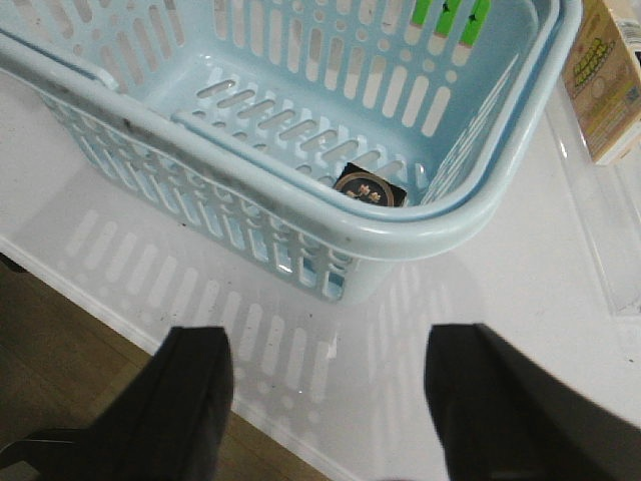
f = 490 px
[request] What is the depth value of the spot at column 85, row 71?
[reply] Its depth is about 8.9 inches.
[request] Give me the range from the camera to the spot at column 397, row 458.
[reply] It's 13.0 inches away.
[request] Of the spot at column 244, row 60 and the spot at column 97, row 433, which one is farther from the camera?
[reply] The spot at column 244, row 60 is the farther one.
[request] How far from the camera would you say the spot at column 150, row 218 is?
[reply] It's 15.7 inches away.
